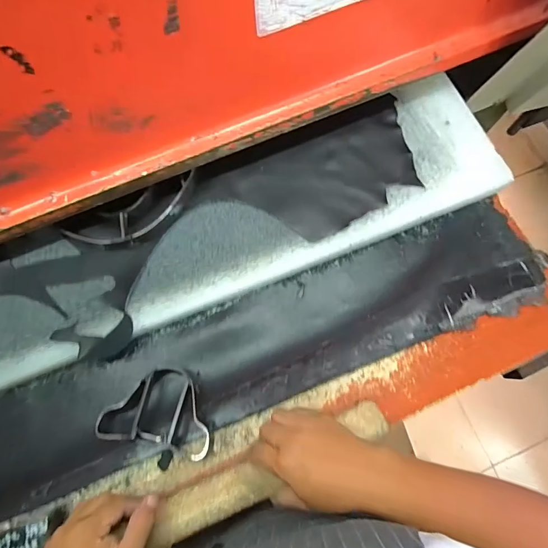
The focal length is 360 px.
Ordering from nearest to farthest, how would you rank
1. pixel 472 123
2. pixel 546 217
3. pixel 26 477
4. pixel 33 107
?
1. pixel 33 107
2. pixel 26 477
3. pixel 472 123
4. pixel 546 217

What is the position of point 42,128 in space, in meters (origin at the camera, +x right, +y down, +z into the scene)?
(-0.217, -0.136, 0.333)

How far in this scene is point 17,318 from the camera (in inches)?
17.19

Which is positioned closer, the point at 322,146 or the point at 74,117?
the point at 74,117

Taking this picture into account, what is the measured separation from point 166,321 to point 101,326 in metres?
0.08

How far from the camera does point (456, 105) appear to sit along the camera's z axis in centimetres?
51.2

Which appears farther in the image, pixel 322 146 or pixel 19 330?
pixel 322 146

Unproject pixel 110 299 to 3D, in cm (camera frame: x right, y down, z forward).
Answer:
(-20.7, 3.2, 45.1)

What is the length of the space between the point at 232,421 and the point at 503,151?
1.69 meters

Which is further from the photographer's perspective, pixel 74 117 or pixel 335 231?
pixel 335 231

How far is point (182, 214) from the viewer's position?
0.49 m

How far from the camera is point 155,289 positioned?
17.79 inches

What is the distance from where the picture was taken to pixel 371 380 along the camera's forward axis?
442 mm

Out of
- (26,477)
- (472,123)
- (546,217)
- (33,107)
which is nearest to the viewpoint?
(33,107)

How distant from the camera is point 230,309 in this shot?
482 millimetres

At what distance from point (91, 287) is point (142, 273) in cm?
6.7

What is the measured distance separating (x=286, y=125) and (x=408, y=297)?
273mm

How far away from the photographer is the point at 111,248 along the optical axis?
461 millimetres

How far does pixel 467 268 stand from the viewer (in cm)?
47.6

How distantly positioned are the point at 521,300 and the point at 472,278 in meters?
0.07

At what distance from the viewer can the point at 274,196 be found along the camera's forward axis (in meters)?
0.48

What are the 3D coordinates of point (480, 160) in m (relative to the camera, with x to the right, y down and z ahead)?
(0.282, -0.155, 0.486)

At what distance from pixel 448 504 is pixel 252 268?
0.31m
